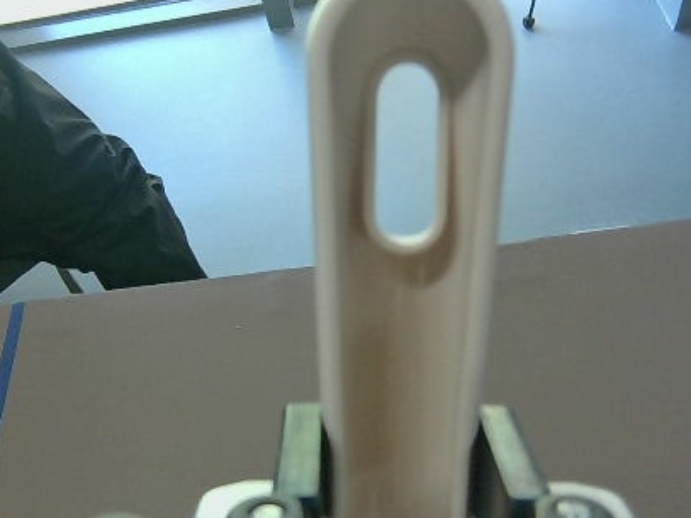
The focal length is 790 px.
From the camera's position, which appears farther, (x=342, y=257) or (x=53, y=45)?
(x=53, y=45)

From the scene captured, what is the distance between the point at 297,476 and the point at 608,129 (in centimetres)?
166.7

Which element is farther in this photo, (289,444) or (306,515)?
(289,444)

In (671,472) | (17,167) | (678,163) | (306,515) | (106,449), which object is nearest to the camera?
(306,515)

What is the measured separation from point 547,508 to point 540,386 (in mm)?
354

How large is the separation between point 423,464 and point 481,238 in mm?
51

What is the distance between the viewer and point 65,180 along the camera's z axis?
0.806 meters

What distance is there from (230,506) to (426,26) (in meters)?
0.076

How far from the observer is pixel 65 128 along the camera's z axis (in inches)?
31.60

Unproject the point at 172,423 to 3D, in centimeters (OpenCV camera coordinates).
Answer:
(-10.2, 9.7, 46.0)

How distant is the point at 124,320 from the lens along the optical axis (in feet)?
1.638

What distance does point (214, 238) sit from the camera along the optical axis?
1.666 m

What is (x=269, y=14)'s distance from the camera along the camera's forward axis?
86.10 inches

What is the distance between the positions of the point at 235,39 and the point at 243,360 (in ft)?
5.993

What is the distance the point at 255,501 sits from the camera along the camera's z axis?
108 mm

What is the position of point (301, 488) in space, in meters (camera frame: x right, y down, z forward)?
(-0.007, 0.035, 0.118)

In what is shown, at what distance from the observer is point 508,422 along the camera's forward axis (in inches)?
5.60

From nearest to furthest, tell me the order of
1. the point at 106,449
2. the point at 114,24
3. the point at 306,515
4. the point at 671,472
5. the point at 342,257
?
the point at 306,515, the point at 342,257, the point at 671,472, the point at 106,449, the point at 114,24

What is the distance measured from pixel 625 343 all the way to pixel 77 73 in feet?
6.648

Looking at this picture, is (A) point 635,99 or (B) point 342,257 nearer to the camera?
(B) point 342,257

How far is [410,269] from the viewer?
0.454ft

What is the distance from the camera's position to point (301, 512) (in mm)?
108

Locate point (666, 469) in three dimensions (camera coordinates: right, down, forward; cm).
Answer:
(17.0, 11.2, 41.6)
